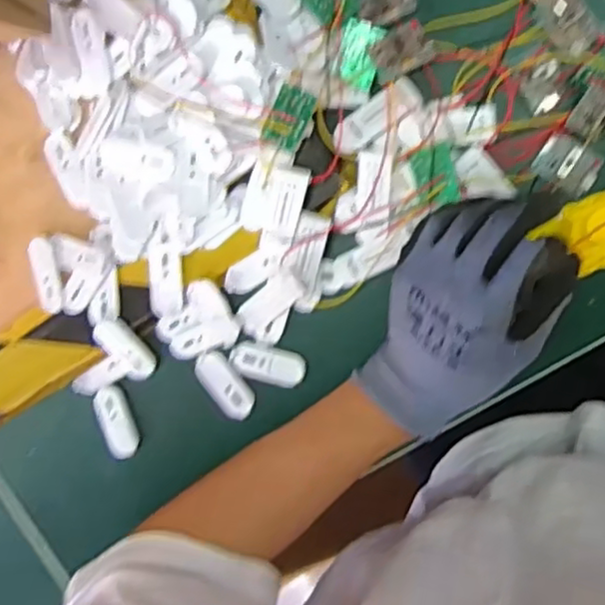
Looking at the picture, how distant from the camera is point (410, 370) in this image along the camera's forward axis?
396 mm

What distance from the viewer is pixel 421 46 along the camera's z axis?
40.0cm

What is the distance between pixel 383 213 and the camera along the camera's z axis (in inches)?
16.45

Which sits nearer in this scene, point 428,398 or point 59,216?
point 428,398

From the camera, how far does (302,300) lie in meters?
0.448

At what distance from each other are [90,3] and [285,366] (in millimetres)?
256

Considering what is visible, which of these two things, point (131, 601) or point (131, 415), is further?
point (131, 415)

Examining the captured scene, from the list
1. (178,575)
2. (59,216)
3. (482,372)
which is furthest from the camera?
(59,216)

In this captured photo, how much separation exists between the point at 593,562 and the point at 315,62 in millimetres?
344

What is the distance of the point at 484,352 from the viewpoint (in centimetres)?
36.3

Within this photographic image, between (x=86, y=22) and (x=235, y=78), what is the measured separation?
0.102 meters

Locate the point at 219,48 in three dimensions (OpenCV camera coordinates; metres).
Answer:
(-0.049, -0.150, 0.408)

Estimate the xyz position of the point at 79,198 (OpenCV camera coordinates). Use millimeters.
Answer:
(-144, -68, 458)

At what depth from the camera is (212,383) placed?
1.551ft

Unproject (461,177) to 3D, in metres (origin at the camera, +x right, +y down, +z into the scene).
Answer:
(0.097, -0.076, 0.410)

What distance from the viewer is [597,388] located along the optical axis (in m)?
0.533

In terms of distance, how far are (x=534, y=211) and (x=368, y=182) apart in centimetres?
10.1

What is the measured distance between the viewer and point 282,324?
458mm

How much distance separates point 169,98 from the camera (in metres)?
0.416

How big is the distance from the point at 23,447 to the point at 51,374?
0.191ft

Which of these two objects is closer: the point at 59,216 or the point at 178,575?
the point at 178,575

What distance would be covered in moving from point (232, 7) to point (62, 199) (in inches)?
6.51

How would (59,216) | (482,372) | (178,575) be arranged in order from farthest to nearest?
(59,216) → (178,575) → (482,372)
